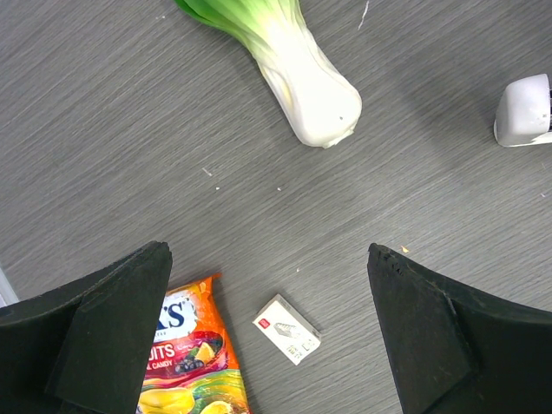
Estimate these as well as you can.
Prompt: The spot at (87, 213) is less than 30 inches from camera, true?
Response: yes

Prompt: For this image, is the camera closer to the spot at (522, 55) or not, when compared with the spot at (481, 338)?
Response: no

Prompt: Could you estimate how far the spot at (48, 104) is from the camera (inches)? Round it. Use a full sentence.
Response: The z-distance from the camera to the spot at (48, 104) is 13 inches.

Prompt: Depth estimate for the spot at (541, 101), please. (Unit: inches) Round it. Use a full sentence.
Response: The camera is separated from the spot at (541, 101) by 6 inches.

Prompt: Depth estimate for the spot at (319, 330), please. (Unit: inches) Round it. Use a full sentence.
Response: The camera is separated from the spot at (319, 330) by 12 inches.

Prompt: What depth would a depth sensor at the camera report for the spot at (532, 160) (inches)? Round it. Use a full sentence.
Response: As far as I can tell, the spot at (532, 160) is 10 inches from the camera.

